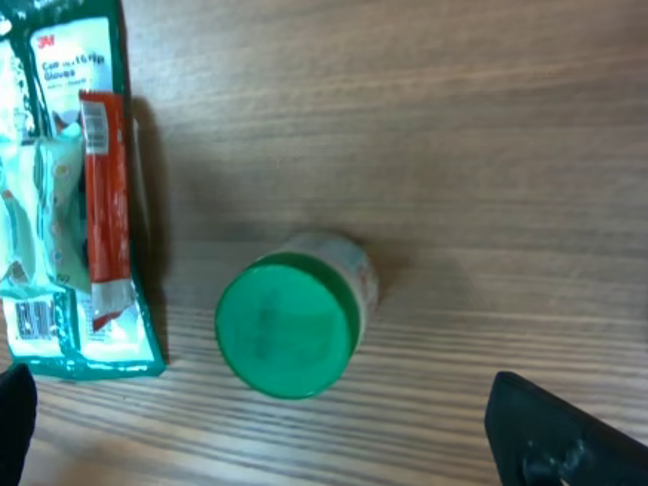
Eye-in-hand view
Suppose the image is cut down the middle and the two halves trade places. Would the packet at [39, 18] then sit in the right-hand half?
Yes

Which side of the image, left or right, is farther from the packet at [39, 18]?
Right

